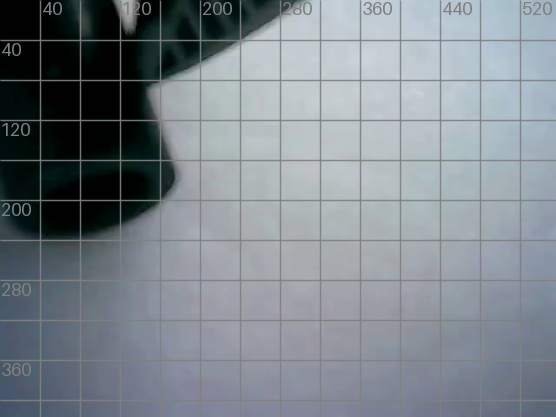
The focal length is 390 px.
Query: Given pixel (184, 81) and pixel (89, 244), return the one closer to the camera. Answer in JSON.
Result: {"result": "pixel (184, 81)"}
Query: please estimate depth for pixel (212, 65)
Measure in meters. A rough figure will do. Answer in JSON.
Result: {"result_m": 0.11}
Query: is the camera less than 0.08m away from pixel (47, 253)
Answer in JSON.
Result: {"result": false}
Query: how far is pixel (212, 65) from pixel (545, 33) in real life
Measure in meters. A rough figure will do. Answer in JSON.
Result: {"result_m": 0.09}
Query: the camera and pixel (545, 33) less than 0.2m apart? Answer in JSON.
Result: {"result": true}
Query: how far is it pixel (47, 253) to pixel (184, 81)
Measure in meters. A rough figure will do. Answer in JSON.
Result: {"result_m": 0.08}
